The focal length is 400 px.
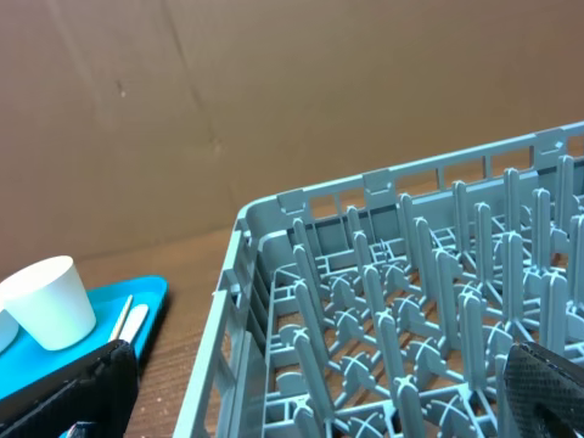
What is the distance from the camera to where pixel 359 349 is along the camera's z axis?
0.33 metres

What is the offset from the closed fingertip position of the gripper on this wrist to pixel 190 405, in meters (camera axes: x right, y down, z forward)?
(-0.058, 0.059, 0.107)

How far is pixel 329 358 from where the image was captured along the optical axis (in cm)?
31.9

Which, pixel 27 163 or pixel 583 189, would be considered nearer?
pixel 583 189

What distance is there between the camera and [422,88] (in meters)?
0.55

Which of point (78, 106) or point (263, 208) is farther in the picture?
point (78, 106)

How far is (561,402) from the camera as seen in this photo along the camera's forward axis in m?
0.07

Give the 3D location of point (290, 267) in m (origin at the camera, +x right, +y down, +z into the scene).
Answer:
(-0.001, 0.055, 0.452)

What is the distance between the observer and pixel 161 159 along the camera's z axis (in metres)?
0.61

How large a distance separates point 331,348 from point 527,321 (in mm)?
158

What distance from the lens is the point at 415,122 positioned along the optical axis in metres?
0.57

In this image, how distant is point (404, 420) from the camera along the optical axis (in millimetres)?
190

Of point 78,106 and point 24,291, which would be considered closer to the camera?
point 24,291

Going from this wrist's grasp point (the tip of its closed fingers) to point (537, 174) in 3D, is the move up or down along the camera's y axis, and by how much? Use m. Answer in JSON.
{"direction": "up", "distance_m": 0.083}

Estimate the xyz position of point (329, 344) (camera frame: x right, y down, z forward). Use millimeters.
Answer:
(34, 112, 351)

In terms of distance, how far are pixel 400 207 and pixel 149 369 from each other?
30.1 cm

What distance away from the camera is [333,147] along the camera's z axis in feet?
1.94

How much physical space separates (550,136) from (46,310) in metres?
0.56

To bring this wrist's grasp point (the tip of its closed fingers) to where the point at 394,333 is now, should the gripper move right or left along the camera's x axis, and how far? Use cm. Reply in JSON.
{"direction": "right", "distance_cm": 5.4}

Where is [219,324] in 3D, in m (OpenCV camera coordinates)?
(-0.046, 0.068, 0.259)

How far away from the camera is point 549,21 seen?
506 mm

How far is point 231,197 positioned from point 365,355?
0.39m

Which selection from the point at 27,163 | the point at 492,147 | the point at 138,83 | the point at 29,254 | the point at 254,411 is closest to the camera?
the point at 254,411

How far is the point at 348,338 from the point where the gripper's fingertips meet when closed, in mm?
257

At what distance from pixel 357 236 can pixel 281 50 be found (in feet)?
0.98

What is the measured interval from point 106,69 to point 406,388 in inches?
22.07

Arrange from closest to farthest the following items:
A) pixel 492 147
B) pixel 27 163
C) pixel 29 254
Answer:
1. pixel 492 147
2. pixel 27 163
3. pixel 29 254
